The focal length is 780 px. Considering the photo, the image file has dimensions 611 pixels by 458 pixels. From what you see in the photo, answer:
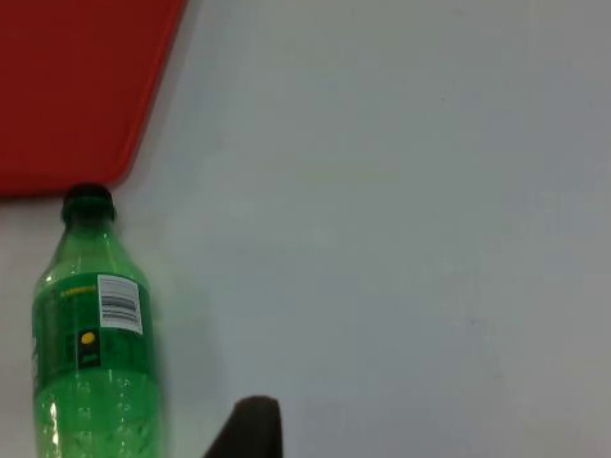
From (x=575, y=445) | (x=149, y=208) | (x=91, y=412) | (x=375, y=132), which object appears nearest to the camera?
(x=91, y=412)

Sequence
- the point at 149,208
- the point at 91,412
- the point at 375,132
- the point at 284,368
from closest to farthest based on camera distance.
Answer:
the point at 91,412 < the point at 284,368 < the point at 149,208 < the point at 375,132

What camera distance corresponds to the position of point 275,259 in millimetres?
485

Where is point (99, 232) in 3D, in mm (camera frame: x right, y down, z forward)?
(-116, 2, 444)

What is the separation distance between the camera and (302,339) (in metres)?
0.448

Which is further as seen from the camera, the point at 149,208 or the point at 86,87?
the point at 86,87

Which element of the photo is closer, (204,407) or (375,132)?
(204,407)

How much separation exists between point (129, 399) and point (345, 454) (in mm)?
114

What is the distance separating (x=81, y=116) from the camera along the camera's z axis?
22.30 inches

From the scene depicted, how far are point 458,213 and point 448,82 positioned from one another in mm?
129

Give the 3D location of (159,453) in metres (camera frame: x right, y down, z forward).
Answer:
(-0.072, 0.112, 0.391)

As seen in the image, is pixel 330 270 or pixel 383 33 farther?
pixel 383 33

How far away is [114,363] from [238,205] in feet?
0.539

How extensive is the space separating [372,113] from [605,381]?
0.247 meters

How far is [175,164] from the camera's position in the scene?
0.539 m

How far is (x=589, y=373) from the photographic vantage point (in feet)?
1.411

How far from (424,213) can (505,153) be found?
8.1 centimetres

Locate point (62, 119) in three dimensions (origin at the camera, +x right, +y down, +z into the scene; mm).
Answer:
(-174, -78, 565)

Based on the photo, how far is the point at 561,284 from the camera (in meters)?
0.468

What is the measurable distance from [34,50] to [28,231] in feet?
0.601

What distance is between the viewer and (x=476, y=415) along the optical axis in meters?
0.416

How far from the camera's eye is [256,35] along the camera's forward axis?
2.066ft

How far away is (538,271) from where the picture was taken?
0.475 metres
